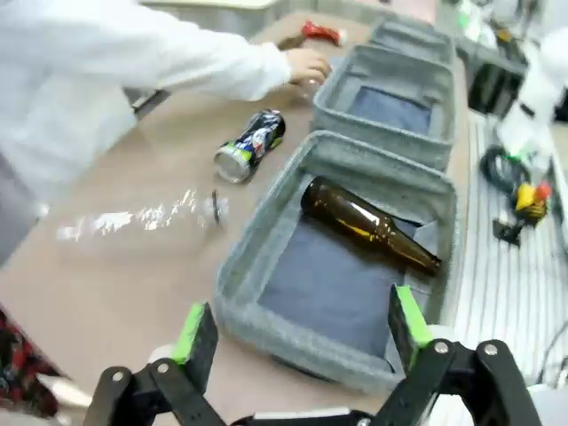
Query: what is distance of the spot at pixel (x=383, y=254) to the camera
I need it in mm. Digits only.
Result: 404
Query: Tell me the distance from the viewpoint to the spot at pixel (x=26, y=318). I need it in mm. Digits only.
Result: 314
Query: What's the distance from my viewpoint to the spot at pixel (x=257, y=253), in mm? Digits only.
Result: 383
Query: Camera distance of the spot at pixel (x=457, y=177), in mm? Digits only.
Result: 518
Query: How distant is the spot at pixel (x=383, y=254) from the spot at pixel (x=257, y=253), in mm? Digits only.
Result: 163
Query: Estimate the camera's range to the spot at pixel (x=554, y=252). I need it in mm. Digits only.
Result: 597
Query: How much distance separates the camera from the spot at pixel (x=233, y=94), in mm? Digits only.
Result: 485
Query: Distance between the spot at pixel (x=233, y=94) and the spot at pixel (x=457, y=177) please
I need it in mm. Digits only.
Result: 413
